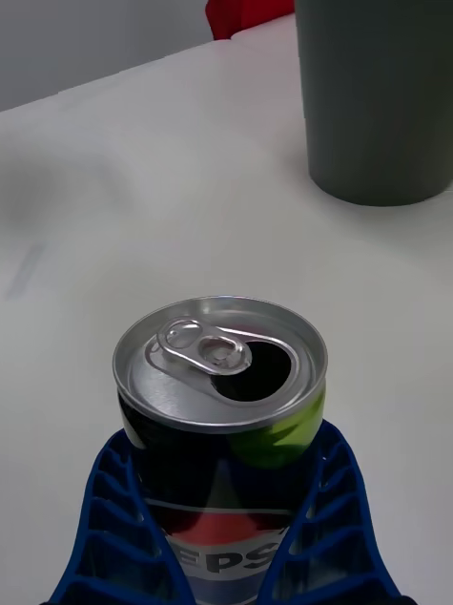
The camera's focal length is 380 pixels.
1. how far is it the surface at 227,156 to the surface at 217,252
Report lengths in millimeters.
179 millimeters
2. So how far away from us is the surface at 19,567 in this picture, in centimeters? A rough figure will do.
20 centimeters
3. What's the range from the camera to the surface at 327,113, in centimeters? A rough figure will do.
34 centimeters
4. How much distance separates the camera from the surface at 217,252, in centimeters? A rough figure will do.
36 centimeters
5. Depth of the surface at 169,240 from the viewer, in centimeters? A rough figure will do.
38 centimeters
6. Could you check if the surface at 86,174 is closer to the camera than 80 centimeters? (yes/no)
yes
